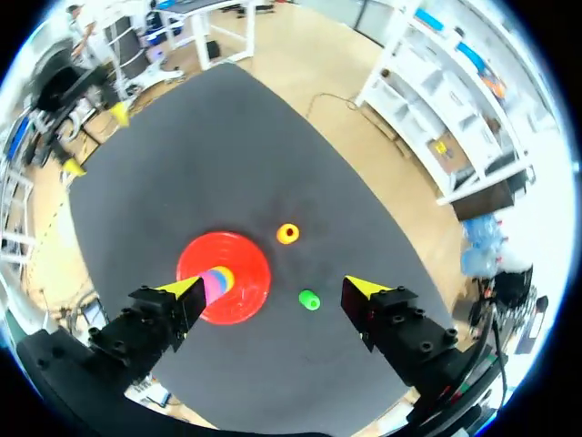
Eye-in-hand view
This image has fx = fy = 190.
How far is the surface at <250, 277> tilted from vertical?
88°

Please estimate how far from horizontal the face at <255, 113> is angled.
0°

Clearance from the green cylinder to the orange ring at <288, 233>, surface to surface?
3 inches

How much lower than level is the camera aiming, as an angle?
76°

